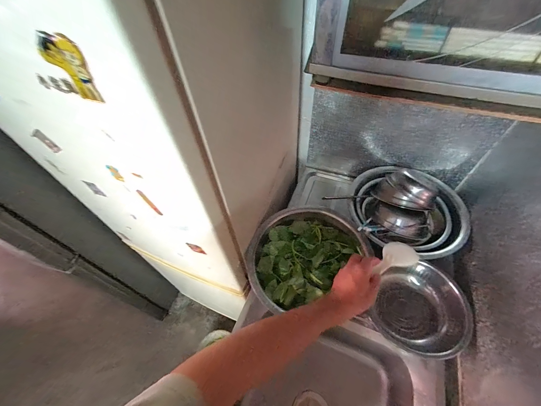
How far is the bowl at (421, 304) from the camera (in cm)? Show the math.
Edges: (369, 312), (472, 312)
True size: about 25.9 cm
Size in the image = 472 - 369 = 103 px
Focal length: about 230 px
Distance = focal length * true size / size in the image = 230 * 25.9 / 103 = 57.8 cm
